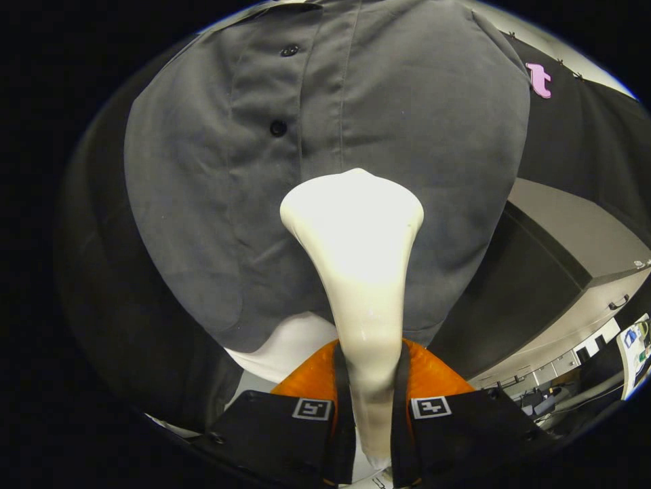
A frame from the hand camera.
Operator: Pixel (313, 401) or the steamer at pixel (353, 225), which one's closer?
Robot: pixel (313, 401)
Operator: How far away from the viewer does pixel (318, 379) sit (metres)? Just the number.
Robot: 0.087
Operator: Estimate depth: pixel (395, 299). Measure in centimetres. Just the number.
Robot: 11.4
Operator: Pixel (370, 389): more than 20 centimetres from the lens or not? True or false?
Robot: false
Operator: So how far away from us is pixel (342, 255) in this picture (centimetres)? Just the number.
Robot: 12.1
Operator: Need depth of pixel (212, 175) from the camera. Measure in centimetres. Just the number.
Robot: 18.5
